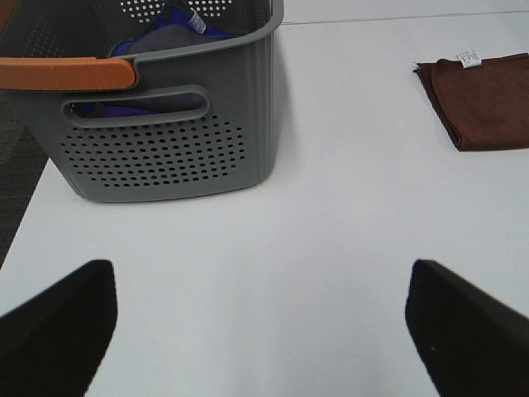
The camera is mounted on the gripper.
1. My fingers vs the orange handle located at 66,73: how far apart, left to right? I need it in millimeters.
143 mm to the left
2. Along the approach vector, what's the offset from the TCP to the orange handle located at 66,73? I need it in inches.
8.5 in
